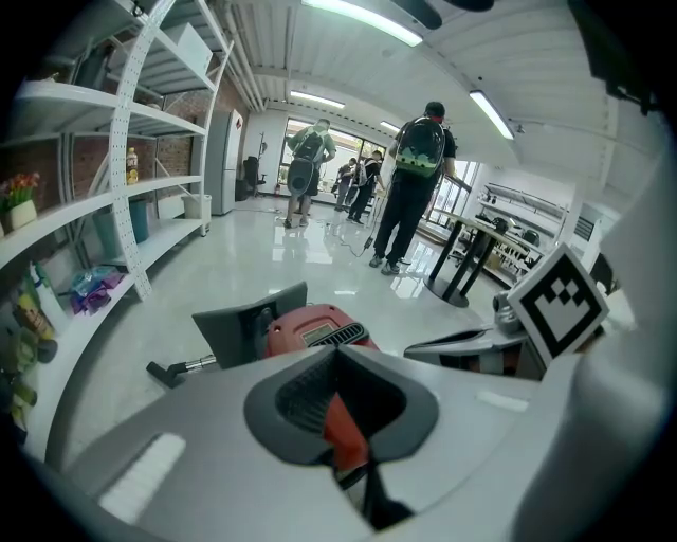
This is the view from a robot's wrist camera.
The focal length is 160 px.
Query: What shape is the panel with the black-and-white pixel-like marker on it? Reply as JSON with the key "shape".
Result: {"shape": "square"}
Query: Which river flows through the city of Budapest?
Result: The Danube
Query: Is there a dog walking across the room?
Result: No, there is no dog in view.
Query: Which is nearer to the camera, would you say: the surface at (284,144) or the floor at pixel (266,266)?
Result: floor at pixel (266,266)
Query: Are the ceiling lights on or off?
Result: The ceiling lights are on.
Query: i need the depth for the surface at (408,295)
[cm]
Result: 128
